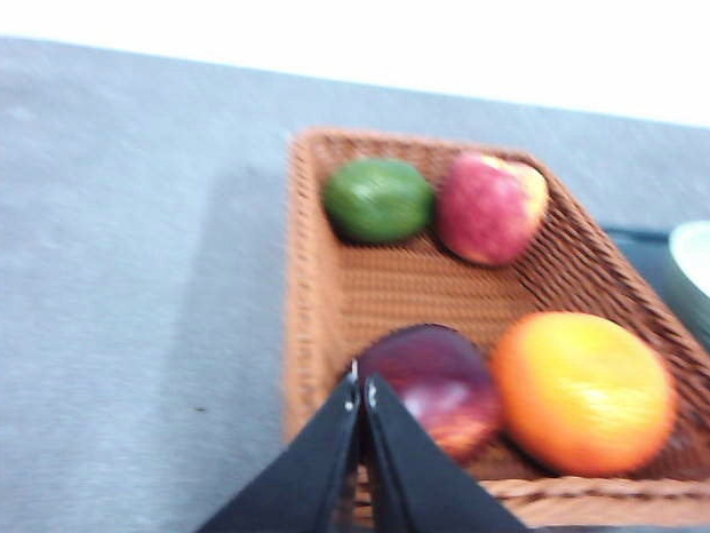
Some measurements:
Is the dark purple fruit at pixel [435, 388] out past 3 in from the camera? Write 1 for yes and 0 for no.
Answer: 1
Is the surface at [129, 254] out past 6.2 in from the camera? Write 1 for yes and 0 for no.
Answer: 1
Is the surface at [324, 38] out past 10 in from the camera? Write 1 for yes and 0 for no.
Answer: 1
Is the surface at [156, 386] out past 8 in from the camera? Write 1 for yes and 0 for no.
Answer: 1
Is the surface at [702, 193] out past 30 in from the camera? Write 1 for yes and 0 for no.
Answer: 0
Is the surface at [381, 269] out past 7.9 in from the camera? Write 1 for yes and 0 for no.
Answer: 1
